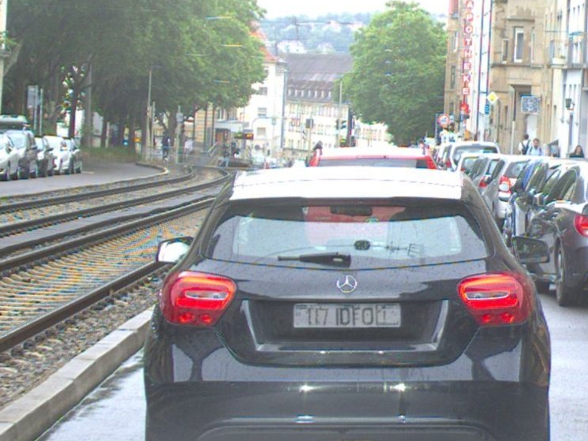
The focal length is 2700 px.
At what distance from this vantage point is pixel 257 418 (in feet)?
36.2

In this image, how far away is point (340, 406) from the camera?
431 inches

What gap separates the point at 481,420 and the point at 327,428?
0.63 m

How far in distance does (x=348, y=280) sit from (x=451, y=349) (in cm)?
51

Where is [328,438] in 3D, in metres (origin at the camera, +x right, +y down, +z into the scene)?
(0.14, 0.88, 11.05)

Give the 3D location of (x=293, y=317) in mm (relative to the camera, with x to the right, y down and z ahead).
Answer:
(-4, 394, 11112)

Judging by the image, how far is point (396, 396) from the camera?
10973 mm

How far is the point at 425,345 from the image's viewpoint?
11048 millimetres

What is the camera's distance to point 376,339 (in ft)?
36.2

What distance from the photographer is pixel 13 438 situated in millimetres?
12730

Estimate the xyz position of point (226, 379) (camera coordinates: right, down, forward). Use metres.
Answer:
(-0.28, 0.65, 11.09)

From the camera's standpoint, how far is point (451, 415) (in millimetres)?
10954

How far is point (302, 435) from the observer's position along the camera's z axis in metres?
11.0

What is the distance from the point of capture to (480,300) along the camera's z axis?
1100 cm

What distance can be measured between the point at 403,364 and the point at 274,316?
1.86 feet
